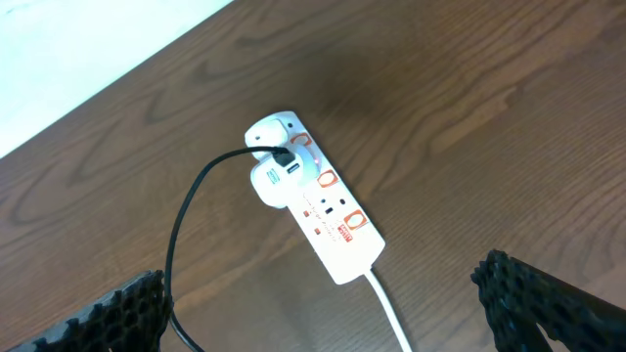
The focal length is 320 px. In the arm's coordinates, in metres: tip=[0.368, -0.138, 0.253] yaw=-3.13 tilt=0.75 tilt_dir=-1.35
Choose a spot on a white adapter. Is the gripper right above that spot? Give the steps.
White adapter: at (272, 178)
Going straight down, the gripper lands at: (355, 277)
Offset right in the image ≈ -0.079 m
Offset up in the image ≈ 0.098 m
Image right, in the arm's axes = (cos(yaw), sin(yaw)) = (cos(-3.13), sin(-3.13)) = (-1.000, -0.012)
Image up, in the arm's axes = (-sin(yaw), cos(yaw)) = (0.012, -1.000)
Move = offset right × image right + offset up × image up = -0.079 × (-1.000, -0.012) + 0.098 × (0.012, -1.000) = (0.080, -0.097) m
Target = tip + move = (0.368, -0.138) + (0.080, -0.097) = (0.448, -0.235) m
Length of the move = √(0.080² + (-0.097)²) = 0.126 m
Lined up (within 0.02 m)? 0.126 ≥ 0.02, so no
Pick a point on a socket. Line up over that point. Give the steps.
Socket: at (318, 211)
Going straight down, the gripper lands at: (355, 277)
Offset right in the image ≈ -0.037 m
Offset up in the image ≈ 0.068 m
Image right, in the arm's axes = (cos(yaw), sin(yaw)) = (cos(-3.13), sin(-3.13)) = (-1.000, -0.012)
Image up, in the arm's axes = (-sin(yaw), cos(yaw)) = (0.012, -1.000)
Move = offset right × image right + offset up × image up = -0.037 × (-1.000, -0.012) + 0.068 × (0.012, -1.000) = (0.038, -0.068) m
Target = tip + move = (0.368, -0.138) + (0.038, -0.068) = (0.406, -0.206) m
Length of the move = √(0.038² + (-0.068)²) = 0.078 m
Lined up already (within 0.02 m)? 0.078 ≥ 0.02, so no
